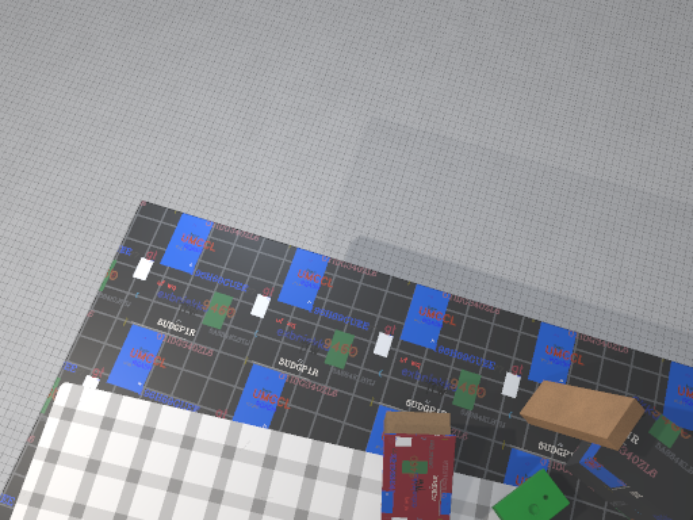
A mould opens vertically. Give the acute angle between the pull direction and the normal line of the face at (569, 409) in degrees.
61 deg
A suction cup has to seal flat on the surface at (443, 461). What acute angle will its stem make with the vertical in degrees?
37 deg
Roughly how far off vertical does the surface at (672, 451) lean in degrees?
90 deg
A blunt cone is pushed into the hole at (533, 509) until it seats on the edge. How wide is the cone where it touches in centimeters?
1 cm
